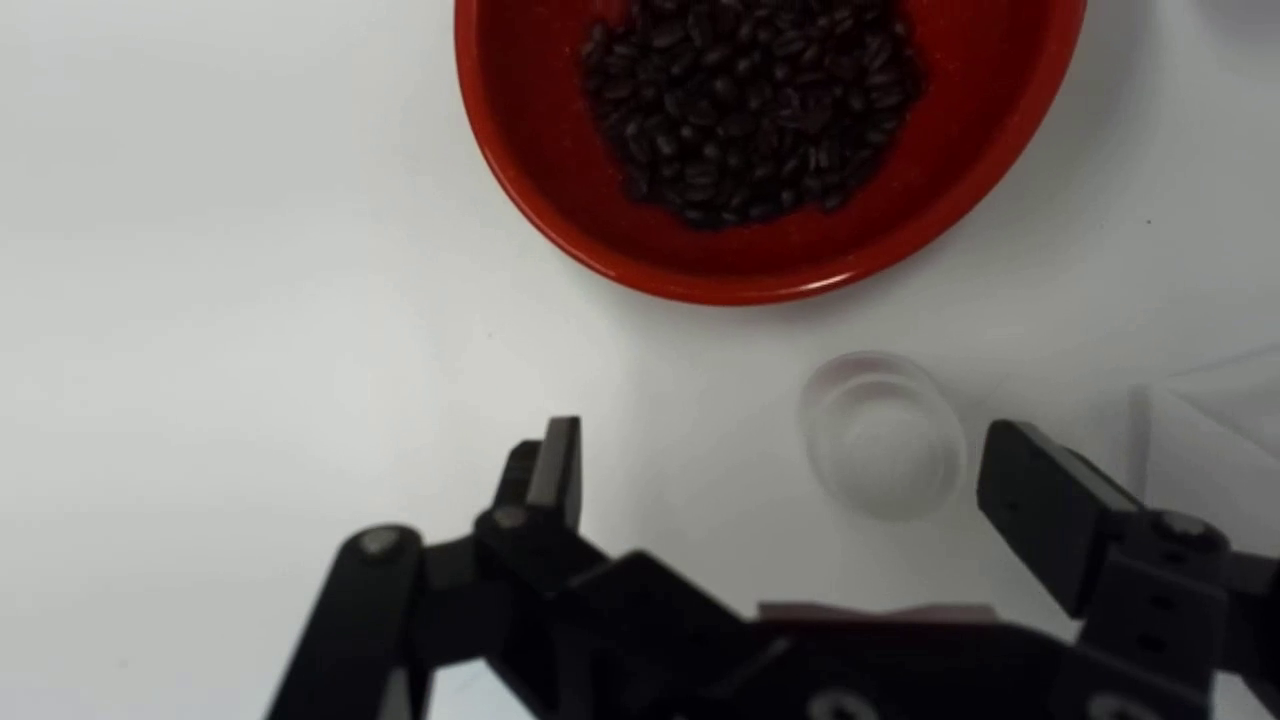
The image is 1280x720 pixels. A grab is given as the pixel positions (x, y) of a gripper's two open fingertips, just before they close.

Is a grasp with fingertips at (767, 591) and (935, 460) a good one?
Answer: No

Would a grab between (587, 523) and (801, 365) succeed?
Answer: No

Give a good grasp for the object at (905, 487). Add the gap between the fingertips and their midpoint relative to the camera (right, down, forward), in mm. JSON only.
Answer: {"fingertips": [[785, 493], [973, 376]], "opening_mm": 58, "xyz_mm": [63, 20, 196]}

